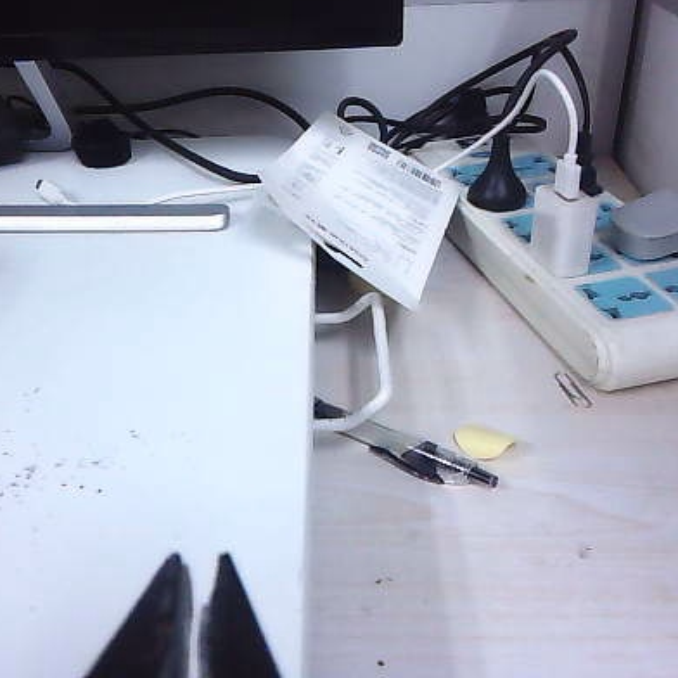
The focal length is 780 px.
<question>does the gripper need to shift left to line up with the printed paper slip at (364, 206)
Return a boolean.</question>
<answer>false</answer>
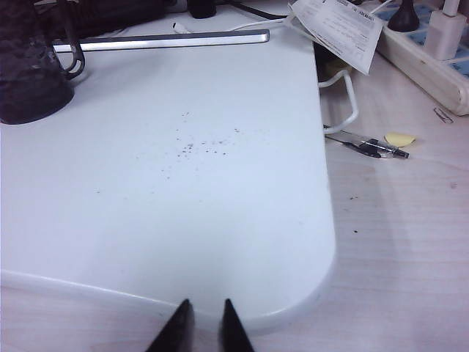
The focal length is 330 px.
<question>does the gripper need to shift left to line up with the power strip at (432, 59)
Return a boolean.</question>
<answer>false</answer>
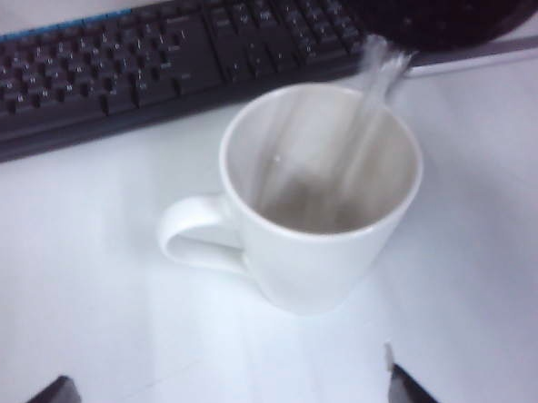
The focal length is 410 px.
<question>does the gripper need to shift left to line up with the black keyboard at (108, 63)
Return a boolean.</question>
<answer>true</answer>
